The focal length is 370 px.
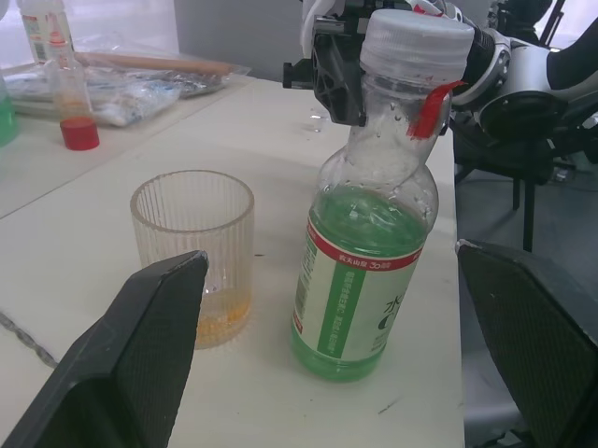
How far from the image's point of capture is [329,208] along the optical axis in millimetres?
172

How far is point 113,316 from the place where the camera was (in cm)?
6.4

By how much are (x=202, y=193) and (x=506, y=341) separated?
0.198 metres

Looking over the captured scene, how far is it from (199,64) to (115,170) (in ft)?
1.121

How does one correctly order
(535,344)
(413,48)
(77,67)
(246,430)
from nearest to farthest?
(535,344) → (413,48) → (246,430) → (77,67)

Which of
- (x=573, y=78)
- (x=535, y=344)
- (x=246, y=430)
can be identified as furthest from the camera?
(x=573, y=78)

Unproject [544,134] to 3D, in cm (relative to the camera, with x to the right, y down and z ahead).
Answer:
(21.6, -7.9, 32.2)

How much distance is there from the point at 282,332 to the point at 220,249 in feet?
0.259

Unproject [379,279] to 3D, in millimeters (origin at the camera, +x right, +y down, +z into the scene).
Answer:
(39, 27, 179)

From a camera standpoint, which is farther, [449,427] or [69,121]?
[69,121]

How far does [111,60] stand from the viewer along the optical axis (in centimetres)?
65.8

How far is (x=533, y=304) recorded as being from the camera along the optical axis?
2.72 inches

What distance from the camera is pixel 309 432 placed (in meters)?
0.193

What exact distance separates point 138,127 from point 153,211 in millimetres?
339

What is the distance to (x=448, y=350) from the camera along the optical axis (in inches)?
9.48

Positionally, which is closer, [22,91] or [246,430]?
[246,430]

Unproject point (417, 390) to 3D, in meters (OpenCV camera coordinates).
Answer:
(0.070, 0.098, 0.216)

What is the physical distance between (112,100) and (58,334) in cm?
35.7

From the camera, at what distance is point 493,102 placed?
307 millimetres

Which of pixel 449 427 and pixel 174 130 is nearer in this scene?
pixel 449 427

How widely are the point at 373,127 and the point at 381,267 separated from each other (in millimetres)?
65

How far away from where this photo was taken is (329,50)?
169mm

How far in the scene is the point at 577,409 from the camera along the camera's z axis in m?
0.061
